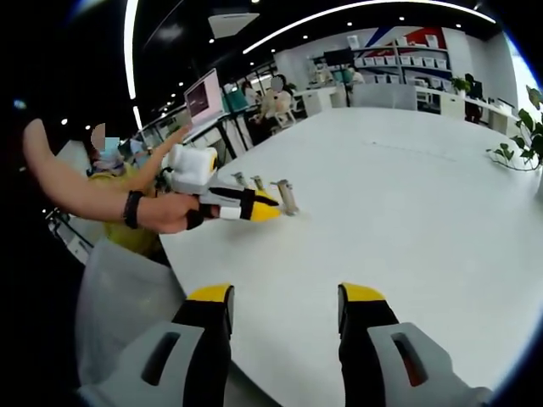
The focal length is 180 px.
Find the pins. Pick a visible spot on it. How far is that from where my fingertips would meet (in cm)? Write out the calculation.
Where the fingertips would meet: pixel (285, 289), depth ≈ 12.5 cm
Pins: pixel (288, 197), depth ≈ 30.4 cm
Ahead = object depth - fingertip depth = 30.4 - 12.5 = 17.9 cm
Right of the fingertips ≈ 0.9 cm
Down from the fingertips ≈ -7.7 cm
Total distance = sqrt(ahead^2 + right^2 + down^2) = sqrt(17.9^2 + 0.9^2 + (-7.7)^2) = 19.5 cm
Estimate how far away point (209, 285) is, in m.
0.245
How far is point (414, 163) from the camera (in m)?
0.329
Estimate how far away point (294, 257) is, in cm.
24.7
